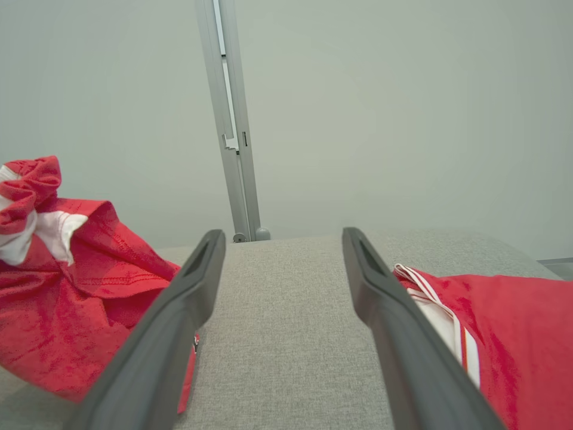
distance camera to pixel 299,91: 68.0 cm
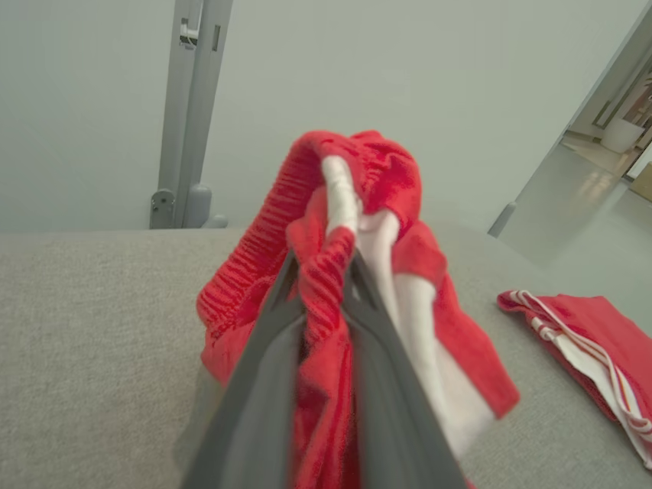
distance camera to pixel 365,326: 7.4 cm
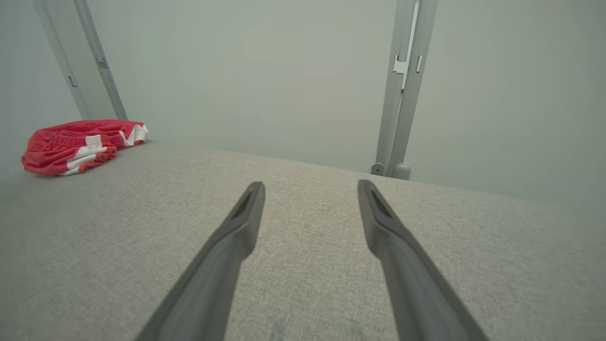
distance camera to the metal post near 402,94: 54.3 cm
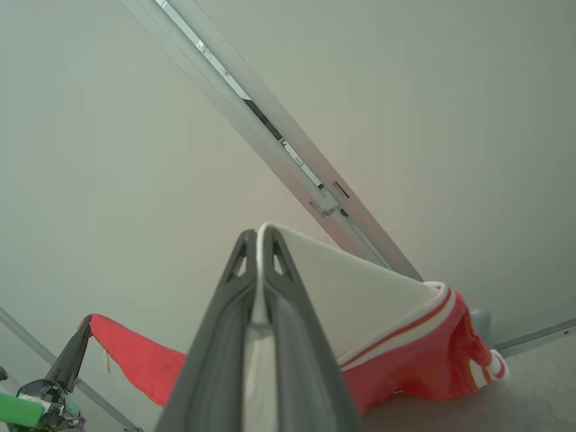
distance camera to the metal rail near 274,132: 48.1 cm
